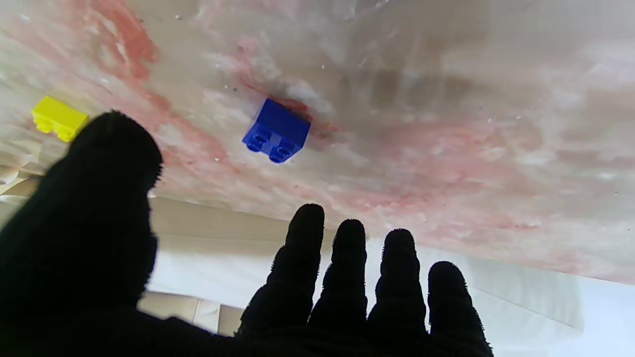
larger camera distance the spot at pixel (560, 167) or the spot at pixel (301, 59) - The spot at pixel (560, 167)
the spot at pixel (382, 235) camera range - 35.6 cm
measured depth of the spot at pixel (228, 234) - 38.7 cm
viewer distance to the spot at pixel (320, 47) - 12.8 cm
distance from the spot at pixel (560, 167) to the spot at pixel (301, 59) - 16.5 cm
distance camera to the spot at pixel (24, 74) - 21.5 cm
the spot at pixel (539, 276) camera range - 30.5 cm
